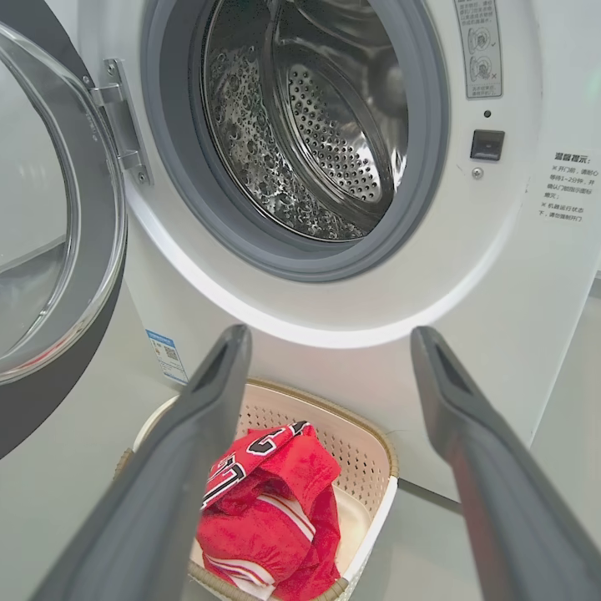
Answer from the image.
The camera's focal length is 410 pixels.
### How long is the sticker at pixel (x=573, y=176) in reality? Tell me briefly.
Roughly 1.8 inches.

